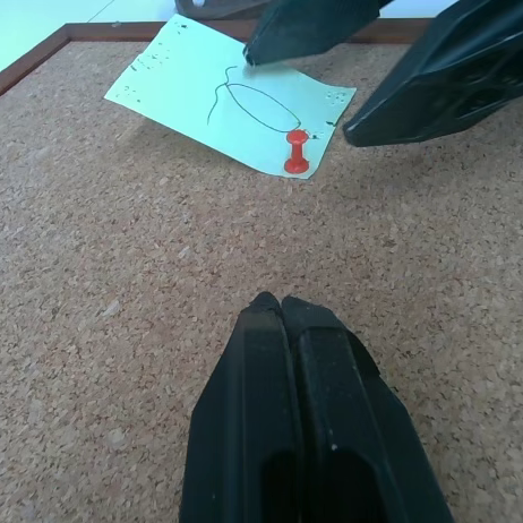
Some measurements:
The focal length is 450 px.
**Question:** If the items were numbered upward starting from the bottom of the picture, which of the pale green rectangular paper note or the red pushpin gets the larger number?
**Answer:** the pale green rectangular paper note

**Question:** Which way would a fan aimed from the red pushpin at the pale green rectangular paper note push the air, right or left as seen by the camera?
**Answer:** left

**Question:** If a loop walks image rows from top to bottom, which of the pale green rectangular paper note or the red pushpin does it hit last?
**Answer:** the red pushpin

**Question:** Interpolating halfway from the pale green rectangular paper note toward the red pushpin, is the new point to the left or right of where you started?
**Answer:** right

